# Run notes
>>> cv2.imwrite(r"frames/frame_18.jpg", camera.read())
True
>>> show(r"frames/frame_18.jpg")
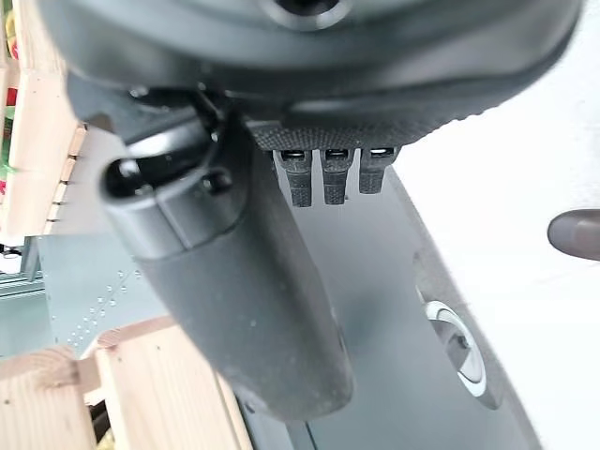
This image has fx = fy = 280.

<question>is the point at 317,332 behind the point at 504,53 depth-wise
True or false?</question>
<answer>true</answer>
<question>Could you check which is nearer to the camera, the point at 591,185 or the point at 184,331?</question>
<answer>the point at 184,331</answer>
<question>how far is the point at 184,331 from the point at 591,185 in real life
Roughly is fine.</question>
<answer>21 inches</answer>
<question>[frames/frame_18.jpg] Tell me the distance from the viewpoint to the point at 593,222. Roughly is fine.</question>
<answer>15 inches</answer>
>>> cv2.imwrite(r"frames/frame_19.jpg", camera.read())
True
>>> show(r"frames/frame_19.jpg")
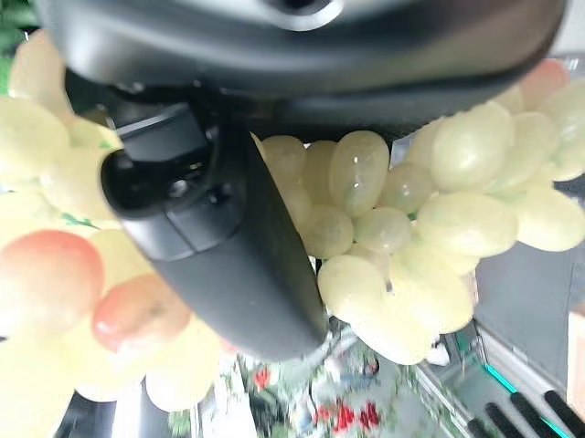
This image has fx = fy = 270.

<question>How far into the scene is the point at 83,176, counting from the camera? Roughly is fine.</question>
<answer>3 inches</answer>
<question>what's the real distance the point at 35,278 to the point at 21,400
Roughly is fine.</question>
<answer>1 inch</answer>
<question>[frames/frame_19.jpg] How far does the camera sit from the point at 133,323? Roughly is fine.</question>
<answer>3 inches</answer>
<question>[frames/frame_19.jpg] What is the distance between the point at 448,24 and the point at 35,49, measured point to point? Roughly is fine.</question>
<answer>4 inches</answer>
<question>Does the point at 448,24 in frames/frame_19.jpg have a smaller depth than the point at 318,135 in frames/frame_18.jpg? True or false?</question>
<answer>true</answer>
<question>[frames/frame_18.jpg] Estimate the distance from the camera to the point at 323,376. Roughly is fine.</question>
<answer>3 inches</answer>
